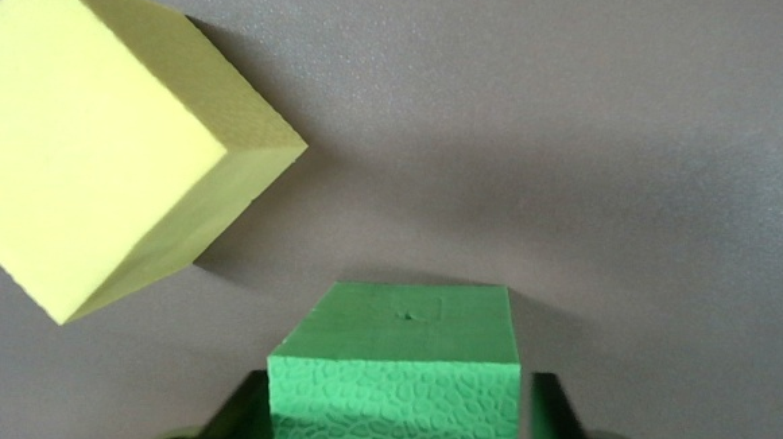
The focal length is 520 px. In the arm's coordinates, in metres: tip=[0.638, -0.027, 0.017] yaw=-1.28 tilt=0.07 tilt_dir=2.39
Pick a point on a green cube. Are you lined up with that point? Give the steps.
Green cube: pixel (395, 410)
Going straight down, the gripper lands at: (402, 409)
Error right in the picture ≈ 0.004 m
Error up in the picture ≈ 0.021 m
Picture right, in the arm's axes = (cos(yaw), sin(yaw)) = (cos(-1.28), sin(-1.28)) = (0.287, -0.958)
Picture up, in the arm's axes = (-sin(yaw), cos(yaw)) = (0.958, 0.287)
Move = error right · picture right + error up · picture up = 0.004 · (0.287, -0.958) + 0.021 · (0.958, 0.287) = (0.021, 0.002) m
New position = tip + move = (0.638, -0.027) + (0.021, 0.002) = (0.659, -0.025) m
Length of the move = √(0.021² + 0.002²) = 0.021 m
Lined up (within 0.02 m)? 0.021 ≥ 0.02, so no
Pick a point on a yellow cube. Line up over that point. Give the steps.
Yellow cube: pixel (115, 138)
Going straight down, the gripper lands at: (402, 409)
Error right in the picture ≈ -0.059 m
Error up in the picture ≈ 0.085 m
Picture right, in the arm's axes = (cos(yaw), sin(yaw)) = (cos(-1.28), sin(-1.28)) = (0.287, -0.958)
Picture up, in the arm's axes = (-sin(yaw), cos(yaw)) = (0.958, 0.287)
Move = error right · picture right + error up · picture up = -0.059 · (0.287, -0.958) + 0.085 · (0.958, 0.287) = (0.064, 0.081) m
New position = tip + move = (0.638, -0.027) + (0.064, 0.081) = (0.702, 0.054) m
Length of the move = √(0.064² + 0.081²) = 0.103 m
Lined up to begin with (within 0.02 m)? 0.103 ≥ 0.02, so no
